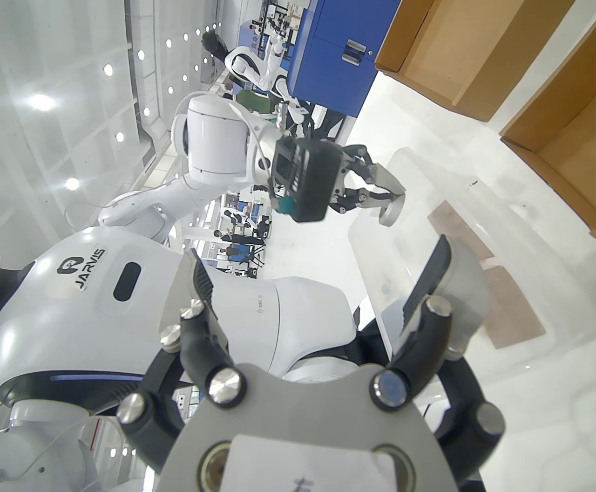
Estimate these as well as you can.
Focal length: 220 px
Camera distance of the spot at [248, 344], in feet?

about 1.4 ft

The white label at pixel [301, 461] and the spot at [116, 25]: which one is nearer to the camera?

the white label at pixel [301, 461]

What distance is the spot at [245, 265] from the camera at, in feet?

about 13.2 ft

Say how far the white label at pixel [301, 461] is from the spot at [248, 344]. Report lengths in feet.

about 1.4 ft

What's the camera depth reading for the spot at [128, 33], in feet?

about 11.9 ft

